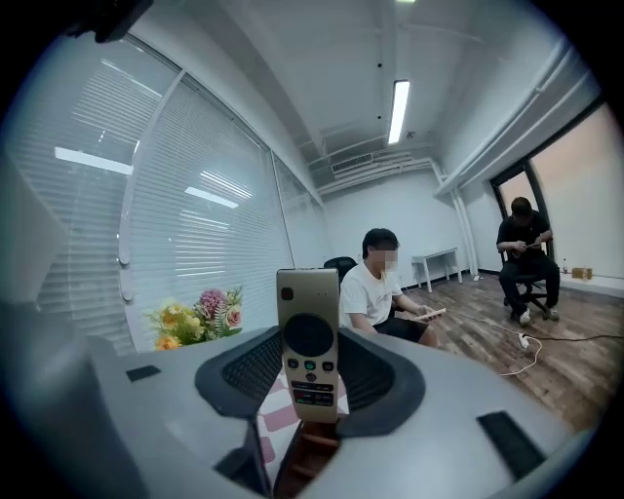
Which is further into the scene, pixel <343, 184> or the slim gold remote control at <307, 340>? pixel <343, 184>
Please determine how far apart the slim gold remote control at <307, 340> and pixel <267, 254> are. No need to be exact. 0.9 metres
Camera distance of pixel <267, 254>? No need to be exact. 1.0 metres
Could you estimate how far pixel <273, 146> is from the camera? No need to be exact. 1.4 metres
How far away does pixel <395, 163> sit from the point where this was shot? No need to be exact. 2.6 metres
distance camera pixel <434, 202>
No need to be exact. 2.7 metres
